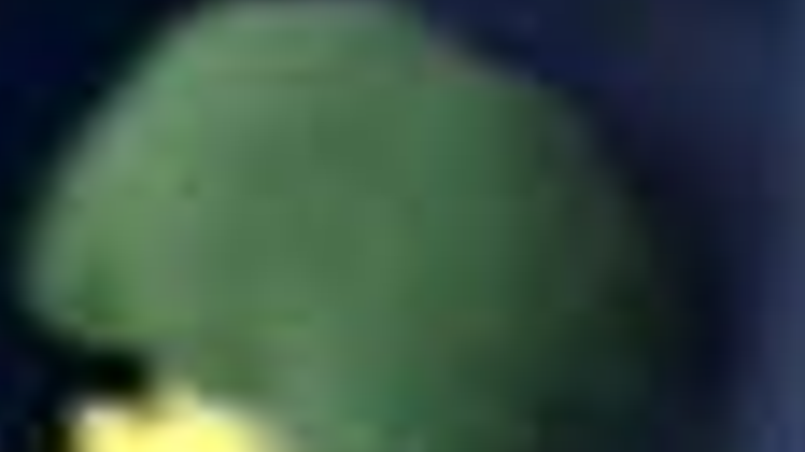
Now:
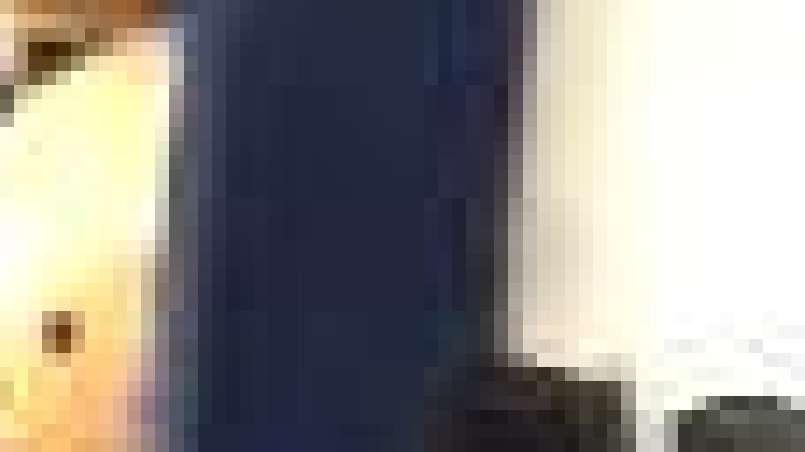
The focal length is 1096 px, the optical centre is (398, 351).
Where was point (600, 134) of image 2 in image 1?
out of view
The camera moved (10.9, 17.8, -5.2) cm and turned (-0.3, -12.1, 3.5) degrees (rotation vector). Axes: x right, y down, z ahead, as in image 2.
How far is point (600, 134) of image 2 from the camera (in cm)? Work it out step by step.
Same point in image 1: out of view, so can't triangulate
Estimated depth ≈ 25.0 cm
